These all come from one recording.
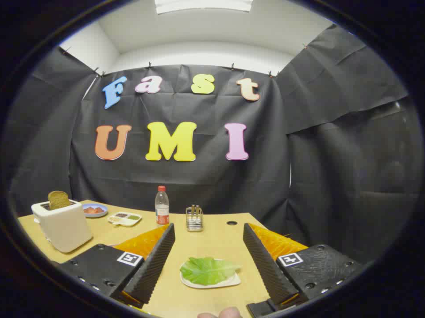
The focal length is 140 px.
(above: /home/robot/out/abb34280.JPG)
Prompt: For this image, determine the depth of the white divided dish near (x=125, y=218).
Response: Approximately 56.7 cm.

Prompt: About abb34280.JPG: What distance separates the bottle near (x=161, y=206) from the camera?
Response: Approximately 54.8 cm.

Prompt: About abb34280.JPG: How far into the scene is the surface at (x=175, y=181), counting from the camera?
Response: Approximately 94.3 cm.

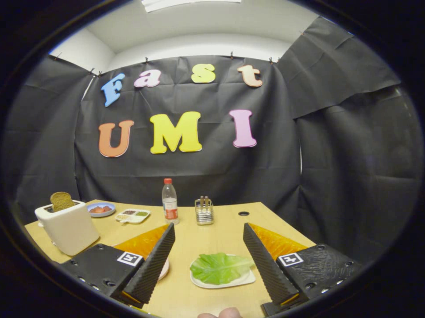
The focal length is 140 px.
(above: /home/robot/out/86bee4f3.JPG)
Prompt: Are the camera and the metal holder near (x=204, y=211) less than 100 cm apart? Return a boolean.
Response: True

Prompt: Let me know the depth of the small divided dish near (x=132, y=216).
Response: Approximately 57.0 cm.

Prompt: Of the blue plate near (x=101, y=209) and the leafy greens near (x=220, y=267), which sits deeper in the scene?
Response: The blue plate.

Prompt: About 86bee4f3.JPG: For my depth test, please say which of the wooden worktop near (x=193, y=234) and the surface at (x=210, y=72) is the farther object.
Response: The surface at (x=210, y=72).

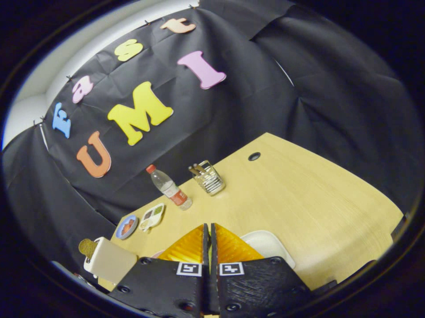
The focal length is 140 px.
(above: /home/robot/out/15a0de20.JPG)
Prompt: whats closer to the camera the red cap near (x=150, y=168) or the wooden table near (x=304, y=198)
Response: The wooden table.

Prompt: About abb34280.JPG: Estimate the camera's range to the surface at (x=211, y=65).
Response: Approximately 104.0 cm.

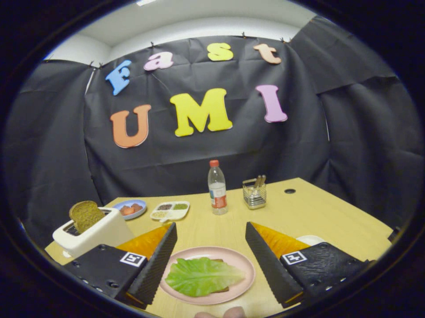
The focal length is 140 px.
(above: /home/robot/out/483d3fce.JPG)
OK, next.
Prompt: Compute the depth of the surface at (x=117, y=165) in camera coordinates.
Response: Approximately 82.3 cm.

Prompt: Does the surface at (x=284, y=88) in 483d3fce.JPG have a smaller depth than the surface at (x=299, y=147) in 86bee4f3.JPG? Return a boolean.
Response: True

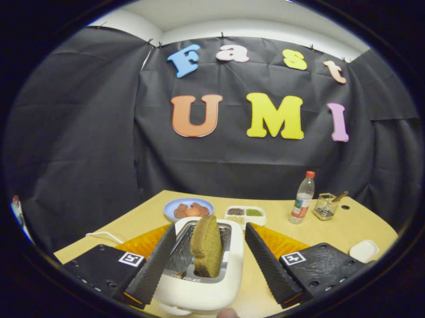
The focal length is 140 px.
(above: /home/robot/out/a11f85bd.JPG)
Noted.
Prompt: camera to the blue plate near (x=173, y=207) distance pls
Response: Approximately 57.2 cm.

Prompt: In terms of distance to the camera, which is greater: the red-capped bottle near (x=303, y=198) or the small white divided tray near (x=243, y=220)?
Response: The small white divided tray.

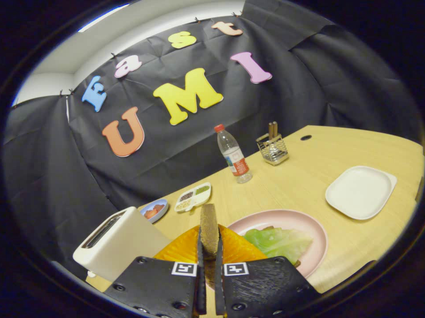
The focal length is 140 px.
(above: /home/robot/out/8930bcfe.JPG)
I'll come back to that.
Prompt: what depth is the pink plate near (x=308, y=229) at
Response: Approximately 16.2 cm.

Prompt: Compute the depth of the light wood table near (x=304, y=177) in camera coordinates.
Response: Approximately 33.5 cm.

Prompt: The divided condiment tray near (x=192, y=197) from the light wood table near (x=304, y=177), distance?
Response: Approximately 41.9 cm.

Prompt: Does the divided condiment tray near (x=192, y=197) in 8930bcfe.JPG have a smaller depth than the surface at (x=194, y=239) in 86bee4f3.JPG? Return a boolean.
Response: False

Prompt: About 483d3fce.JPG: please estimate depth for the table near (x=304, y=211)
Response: Approximately 39.8 cm.

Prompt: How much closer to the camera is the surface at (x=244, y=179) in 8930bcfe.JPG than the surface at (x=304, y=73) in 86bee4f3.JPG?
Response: 17.9 cm.

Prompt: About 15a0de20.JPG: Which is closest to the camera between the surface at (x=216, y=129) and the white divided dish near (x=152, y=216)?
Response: The white divided dish near (x=152, y=216).

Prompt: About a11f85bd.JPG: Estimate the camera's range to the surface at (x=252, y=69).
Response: Approximately 73.9 cm.

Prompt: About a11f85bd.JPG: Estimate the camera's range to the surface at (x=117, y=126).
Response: Approximately 66.7 cm.

